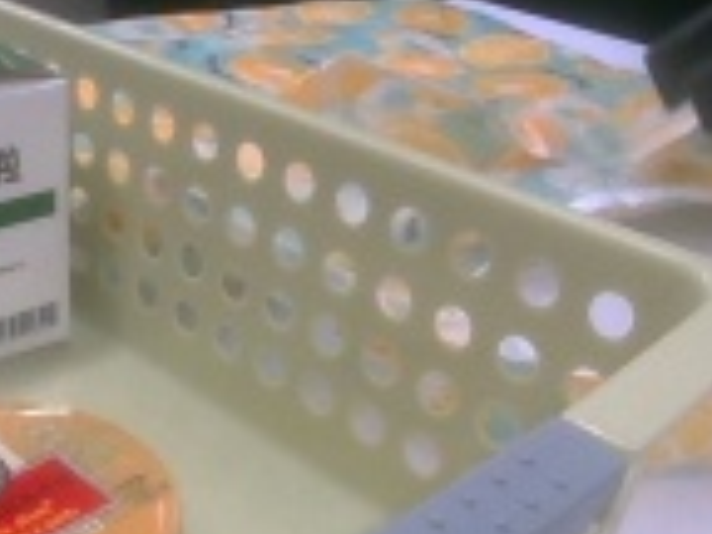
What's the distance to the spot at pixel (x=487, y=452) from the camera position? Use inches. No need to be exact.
Around 9 in
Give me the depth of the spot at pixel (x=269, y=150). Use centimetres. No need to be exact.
Around 24 cm
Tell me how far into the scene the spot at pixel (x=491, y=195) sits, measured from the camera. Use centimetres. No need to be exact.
Around 21 cm
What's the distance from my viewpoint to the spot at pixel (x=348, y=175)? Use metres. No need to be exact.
Around 0.23 m
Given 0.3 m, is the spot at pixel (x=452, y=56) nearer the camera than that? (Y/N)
N
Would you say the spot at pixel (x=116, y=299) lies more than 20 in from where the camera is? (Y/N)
N
